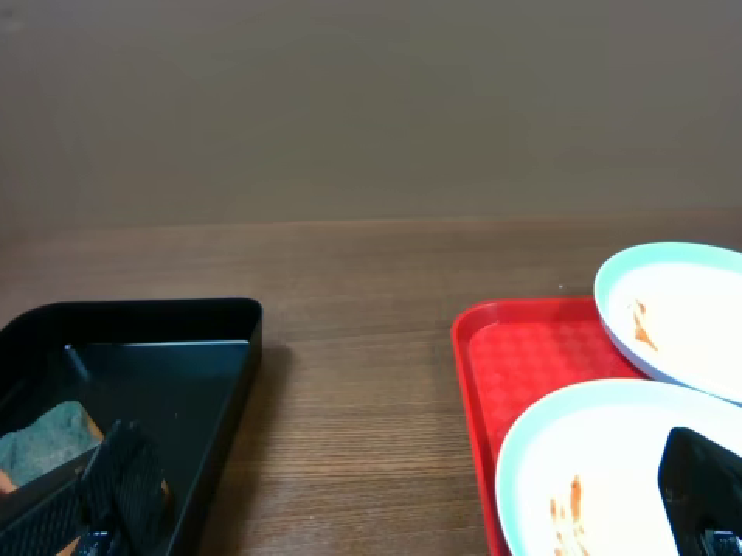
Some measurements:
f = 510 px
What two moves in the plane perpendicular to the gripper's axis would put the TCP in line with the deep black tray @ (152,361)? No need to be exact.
Shift 20 centimetres left and 15 centimetres down.

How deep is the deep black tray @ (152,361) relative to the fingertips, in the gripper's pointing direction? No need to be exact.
24 centimetres.

